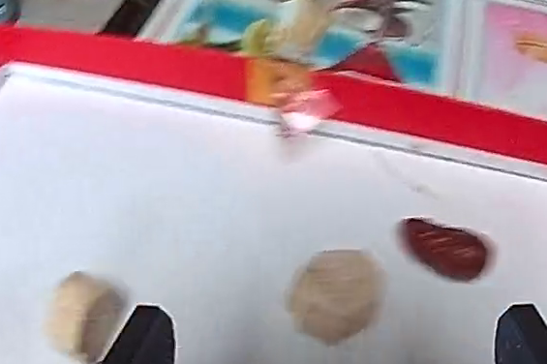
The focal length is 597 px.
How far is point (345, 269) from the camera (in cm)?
17.7
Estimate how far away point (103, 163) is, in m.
0.22
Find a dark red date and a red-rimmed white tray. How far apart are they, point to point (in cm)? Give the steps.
Dark red date: at (443, 249), depth: about 20.5 cm
Red-rimmed white tray: at (434, 108), depth: about 21.8 cm
Offset across the image: about 5.0 cm
Depth offset = 21.8 - 20.5 = 1.3 cm
Total distance = sqrt(offset across the image^2 + depth offset^2) = sqrt(5.0^2 + 1.3^2) = 5.2 cm
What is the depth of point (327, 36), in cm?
28.9
